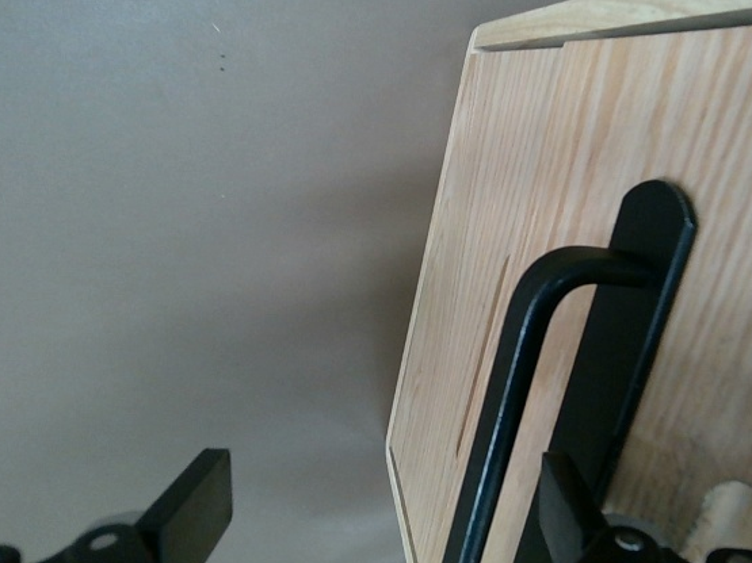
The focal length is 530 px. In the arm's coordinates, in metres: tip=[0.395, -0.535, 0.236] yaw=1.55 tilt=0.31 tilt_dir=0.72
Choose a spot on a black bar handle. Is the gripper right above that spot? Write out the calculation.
Black bar handle: at (526, 366)
Where the gripper would land: (332, 219)
Error right in the picture ≈ 0.033 m
Error up in the picture ≈ 0.037 m, after correcting for the viewing angle (in raw pixels, the point is below the landing spot)
Picture right, in the arm's axes = (cos(yaw), sin(yaw)) = (cos(1.55), sin(1.55)) = (0.021, 1.000)
Picture up, in the arm's axes = (-sin(yaw), cos(yaw)) = (-1.000, 0.021)
Move = error right * picture right + error up * picture up = 0.033 * (0.021, 1.000) + 0.037 * (-1.000, 0.021) = (-0.036, 0.034) m
Goal = tip + move = (0.395, -0.535) + (-0.036, 0.034) = (0.359, -0.501) m
Distance to move = sqrt((-0.036)^2 + 0.034^2) = 0.050 m
Lined up (within 0.02 m)? 0.050 >= 0.02, so no
